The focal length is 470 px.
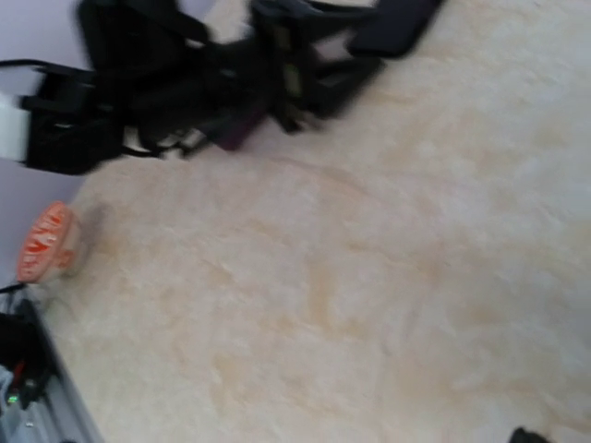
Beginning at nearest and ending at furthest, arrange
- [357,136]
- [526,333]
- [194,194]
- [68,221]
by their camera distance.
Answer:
[526,333] < [357,136] < [194,194] < [68,221]

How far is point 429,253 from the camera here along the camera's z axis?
28.0 centimetres

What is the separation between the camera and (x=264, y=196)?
0.408 metres

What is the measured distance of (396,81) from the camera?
378 mm

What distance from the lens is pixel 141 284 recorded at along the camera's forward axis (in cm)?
46.0

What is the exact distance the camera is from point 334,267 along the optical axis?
1.053ft

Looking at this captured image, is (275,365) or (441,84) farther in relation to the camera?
(441,84)

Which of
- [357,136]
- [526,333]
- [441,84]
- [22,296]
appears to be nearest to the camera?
[526,333]

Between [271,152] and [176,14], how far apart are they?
0.575 feet

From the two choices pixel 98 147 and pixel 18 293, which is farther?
pixel 18 293

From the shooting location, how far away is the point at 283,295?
0.336m

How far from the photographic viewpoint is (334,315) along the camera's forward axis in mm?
301

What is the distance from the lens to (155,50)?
0.952ft

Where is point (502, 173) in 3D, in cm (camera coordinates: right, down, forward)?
(13.1, -3.0, 27.5)

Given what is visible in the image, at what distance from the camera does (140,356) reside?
40.4 cm

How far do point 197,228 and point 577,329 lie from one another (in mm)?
337

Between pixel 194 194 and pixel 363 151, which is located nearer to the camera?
pixel 363 151

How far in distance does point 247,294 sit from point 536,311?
20.9 cm

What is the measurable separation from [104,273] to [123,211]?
0.087m

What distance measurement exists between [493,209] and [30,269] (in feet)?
1.775

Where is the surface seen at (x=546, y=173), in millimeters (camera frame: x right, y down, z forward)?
(150, -28, 256)

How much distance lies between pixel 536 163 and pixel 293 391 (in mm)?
206

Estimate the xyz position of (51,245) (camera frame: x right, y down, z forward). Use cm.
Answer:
(-31.2, 3.0, 57.3)
